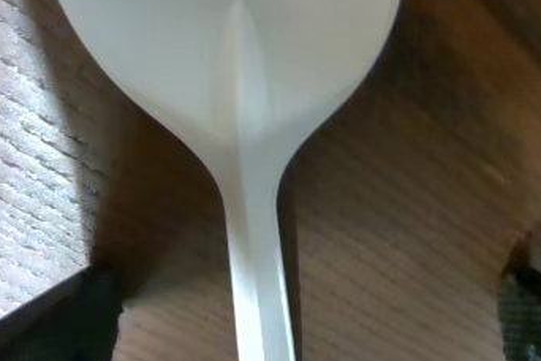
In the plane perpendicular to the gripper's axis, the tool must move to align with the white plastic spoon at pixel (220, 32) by 0.3 in to the left and 2.1 in up.
